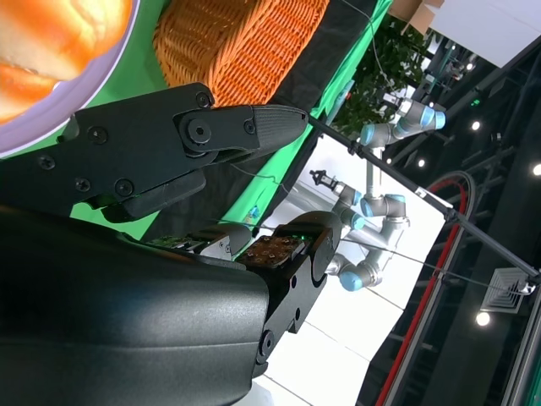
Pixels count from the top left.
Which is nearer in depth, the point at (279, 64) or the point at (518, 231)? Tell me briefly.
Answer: The point at (279, 64), by the look of it.
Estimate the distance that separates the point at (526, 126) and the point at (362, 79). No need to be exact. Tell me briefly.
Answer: ~2.0 metres
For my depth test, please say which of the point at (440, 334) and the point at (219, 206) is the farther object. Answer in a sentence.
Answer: My answer is the point at (440, 334).
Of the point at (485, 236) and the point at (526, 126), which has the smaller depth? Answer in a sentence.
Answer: I'd say the point at (485, 236).
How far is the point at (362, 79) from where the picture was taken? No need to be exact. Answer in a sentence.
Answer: I'd say 4.2 metres.
